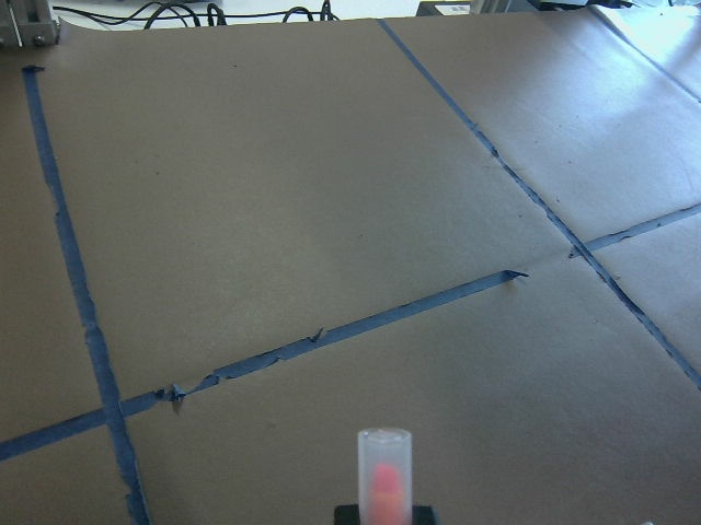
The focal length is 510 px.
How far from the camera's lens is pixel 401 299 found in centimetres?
38.6

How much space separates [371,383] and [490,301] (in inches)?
4.99

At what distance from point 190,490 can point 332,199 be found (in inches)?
9.89

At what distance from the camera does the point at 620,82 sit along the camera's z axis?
692mm

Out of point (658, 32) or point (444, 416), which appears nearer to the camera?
point (444, 416)

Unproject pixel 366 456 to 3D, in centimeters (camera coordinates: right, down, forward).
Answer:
(0.5, 5.9, 15.6)

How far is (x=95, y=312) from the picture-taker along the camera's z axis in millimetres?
328

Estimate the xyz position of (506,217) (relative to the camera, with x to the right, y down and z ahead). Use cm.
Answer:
(14.3, -4.5, 47.0)

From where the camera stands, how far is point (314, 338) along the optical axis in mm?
349

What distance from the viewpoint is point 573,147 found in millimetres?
567

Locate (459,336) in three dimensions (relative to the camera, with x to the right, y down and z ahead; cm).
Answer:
(8.0, 5.2, 37.6)

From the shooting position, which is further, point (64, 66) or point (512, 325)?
point (64, 66)

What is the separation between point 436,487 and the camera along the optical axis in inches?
11.97

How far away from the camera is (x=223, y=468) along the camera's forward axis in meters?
0.285

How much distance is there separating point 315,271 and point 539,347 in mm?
178

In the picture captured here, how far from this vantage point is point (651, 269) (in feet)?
1.529

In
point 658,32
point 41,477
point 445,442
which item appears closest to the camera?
point 41,477

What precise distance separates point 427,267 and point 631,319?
0.579 ft

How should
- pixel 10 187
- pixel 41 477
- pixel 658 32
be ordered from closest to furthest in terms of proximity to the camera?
pixel 41 477 → pixel 10 187 → pixel 658 32

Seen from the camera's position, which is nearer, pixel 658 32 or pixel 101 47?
pixel 101 47

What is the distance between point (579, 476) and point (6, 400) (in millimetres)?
348

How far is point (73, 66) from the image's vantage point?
472 mm

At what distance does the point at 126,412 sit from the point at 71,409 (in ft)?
0.097
